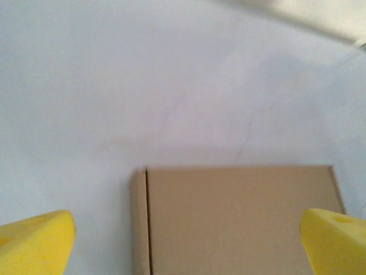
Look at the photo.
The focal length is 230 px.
Is the box at (240,217) on the left or right of the gripper as seen in the photo?
A) right
B) left
-> A) right
Forward gap along the approach axis between gripper tips and the box at (240,217)?
A) 11.0 cm
B) 6.8 cm
C) 17.7 cm
-> A) 11.0 cm
